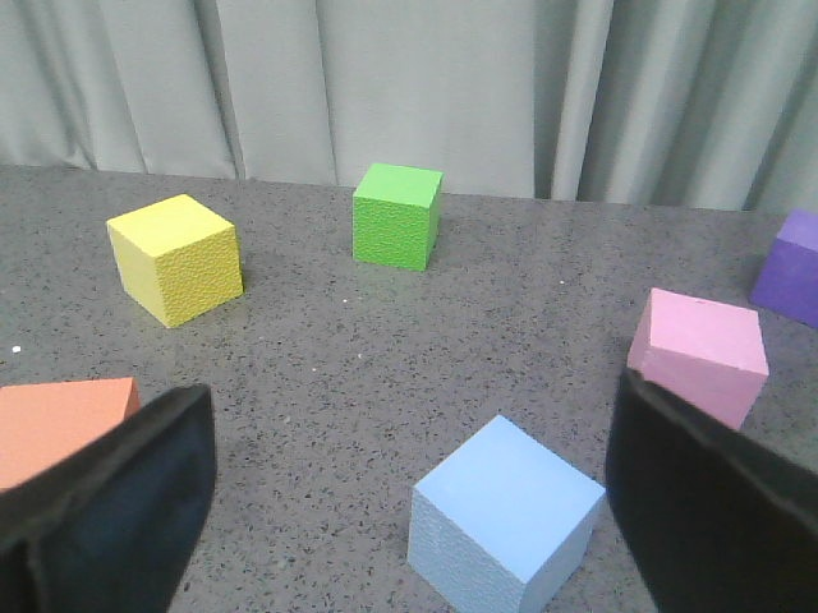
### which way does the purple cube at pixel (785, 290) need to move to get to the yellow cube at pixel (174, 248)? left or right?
Left.

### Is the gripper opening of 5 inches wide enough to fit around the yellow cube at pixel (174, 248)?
Yes.

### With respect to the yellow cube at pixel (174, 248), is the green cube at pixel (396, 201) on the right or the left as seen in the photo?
Right.

